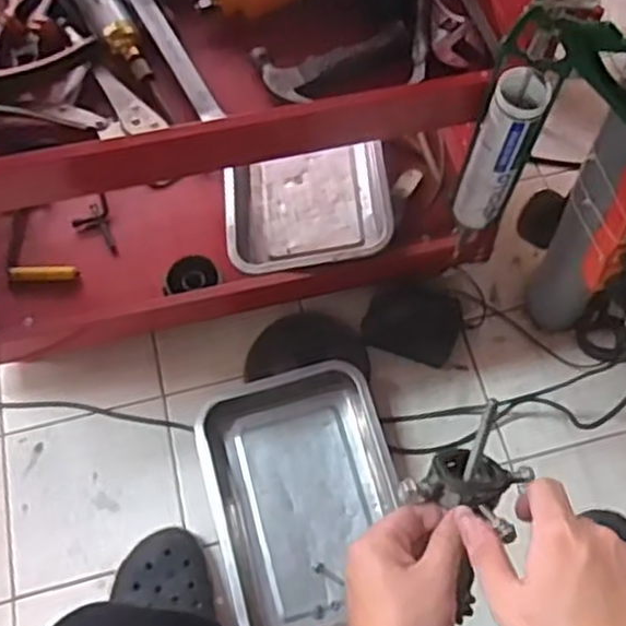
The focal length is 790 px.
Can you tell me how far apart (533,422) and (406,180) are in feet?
1.219

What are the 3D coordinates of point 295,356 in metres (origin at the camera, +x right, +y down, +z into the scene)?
(-0.022, 0.058, 1.056)

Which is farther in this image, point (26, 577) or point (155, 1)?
point (26, 577)

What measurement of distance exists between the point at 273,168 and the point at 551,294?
1.388ft

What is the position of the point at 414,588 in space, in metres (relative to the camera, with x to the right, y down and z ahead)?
(0.056, 0.151, 0.434)

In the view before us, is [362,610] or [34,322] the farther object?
[34,322]

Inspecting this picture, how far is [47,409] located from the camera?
3.459 feet

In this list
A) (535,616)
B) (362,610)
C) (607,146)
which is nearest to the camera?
(535,616)

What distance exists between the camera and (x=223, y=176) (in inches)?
43.35

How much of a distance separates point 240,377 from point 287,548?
0.229m

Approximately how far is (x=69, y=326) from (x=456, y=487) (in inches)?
26.57

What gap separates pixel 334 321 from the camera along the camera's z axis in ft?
3.506

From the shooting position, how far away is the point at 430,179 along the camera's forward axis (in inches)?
43.29

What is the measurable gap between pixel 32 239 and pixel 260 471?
438 mm

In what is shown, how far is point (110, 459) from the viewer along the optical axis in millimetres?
1017

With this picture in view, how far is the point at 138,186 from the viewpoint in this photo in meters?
1.106

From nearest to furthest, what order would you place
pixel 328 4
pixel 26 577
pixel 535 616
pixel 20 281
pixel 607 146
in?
pixel 535 616 → pixel 607 146 → pixel 328 4 → pixel 26 577 → pixel 20 281

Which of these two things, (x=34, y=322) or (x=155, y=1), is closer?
(x=155, y=1)

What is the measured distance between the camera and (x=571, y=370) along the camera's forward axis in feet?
3.377

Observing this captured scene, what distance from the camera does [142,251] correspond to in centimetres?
107.2

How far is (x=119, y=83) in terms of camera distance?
79.4 centimetres

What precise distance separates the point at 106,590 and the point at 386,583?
0.594m

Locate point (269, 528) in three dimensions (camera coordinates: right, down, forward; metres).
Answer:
(-0.051, 0.256, 0.957)
